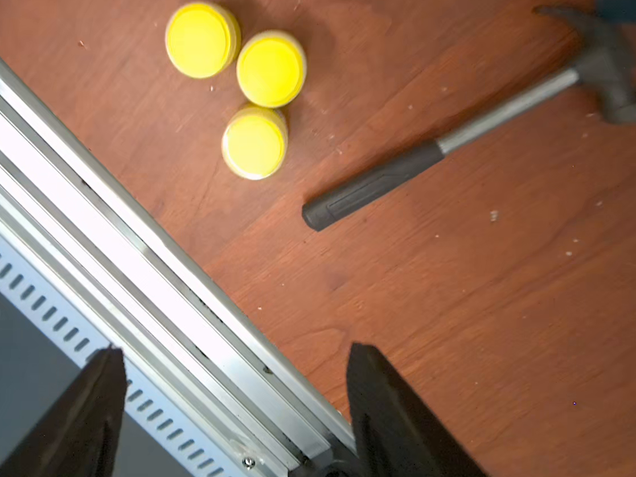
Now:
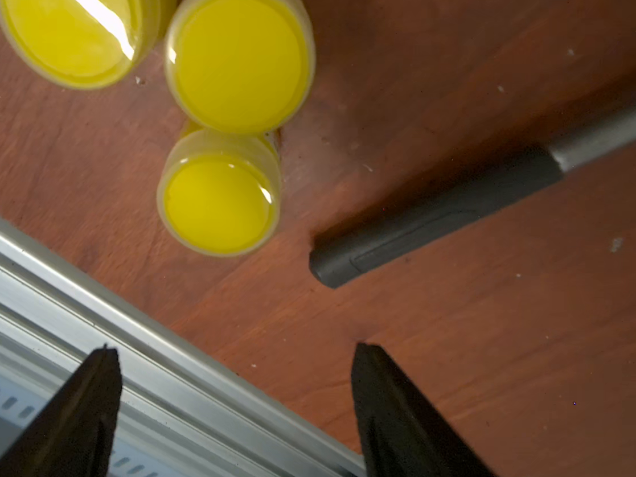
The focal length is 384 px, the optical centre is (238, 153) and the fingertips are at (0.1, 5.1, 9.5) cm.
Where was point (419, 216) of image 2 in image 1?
[367, 176]
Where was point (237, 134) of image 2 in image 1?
[266, 107]
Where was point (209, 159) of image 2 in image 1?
[250, 120]
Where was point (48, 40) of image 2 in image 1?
[183, 54]
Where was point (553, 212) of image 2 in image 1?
[449, 187]
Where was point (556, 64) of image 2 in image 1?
[437, 95]
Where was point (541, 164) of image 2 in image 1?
[432, 148]
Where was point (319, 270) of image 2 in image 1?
[307, 214]
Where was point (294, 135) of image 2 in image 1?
[297, 127]
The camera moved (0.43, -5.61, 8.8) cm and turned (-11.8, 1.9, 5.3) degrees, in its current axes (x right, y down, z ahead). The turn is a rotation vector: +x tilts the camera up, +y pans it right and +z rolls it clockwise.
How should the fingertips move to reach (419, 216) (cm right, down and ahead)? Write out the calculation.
Match in image 1: (367, 176)
Lens distortion: small
With the camera's turn undone = (367, 176) rotated by (11.8, -1.9, -5.3) degrees = (352, 85)
Disparity in y = 85 - 216 = -131 px
Pixels from centre = 85 - 153 = -68 px
Depth = (focal length * move down - pixels from centre * move ahead) / disparity = (384 * (-5.61) - (-68) * 8.8) / (-131) = (-2154.24 - (-598.4)) / (-131) = -1555.84 / (-131) = 11.9 cm
Right of the camera = (x - centre x) * depth / focal length = (419 - 238) * 11.9 / 384 = 5.6 cm
Down from the camera = (y - centre y) * depth / focal length = (216 - 153) * 11.9 / 384 = 2.0 cm
Offset = (right, down, depth) - fingertips = (5.6, 2.0, 11.9) - (0.1, 5.1, 9.5) = (5.5, -3.1, 2.4) cm
Is that point where the fingertips would close? no
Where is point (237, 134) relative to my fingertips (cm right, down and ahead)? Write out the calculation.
Match in image 1: (266, 107)
Lens distortion: small
With the camera's turn undone = (266, 107) rotated by (11.8, -1.9, -5.3) degrees = (246, 22)
Disparity in y = 22 - 134 = -112 px
Pixels from centre = 22 - 153 = -131 px
Depth = (focal length * move down - pixels from centre * move ahead) / disparity = (384 * (-5.61) - (-131) * 8.8) / (-112) = (-2154.24 - (-1152.8)) / (-112) = -1001.44 / (-112) = 8.9 cm
Right of the camera = (x - centre x) * depth / focal length = (237 - 238) * 8.9 / 384 = 0.0 cm
Down from the camera = (y - centre y) * depth / focal length = (134 - 153) * 8.9 / 384 = -0.4 cm
Offset = (right, down, depth) - fingertips = (0.0, -0.4, 8.9) - (0.1, 5.1, 9.5) = (-0.1, -5.5, -0.6) cm
Is that point where the fingertips would close? no
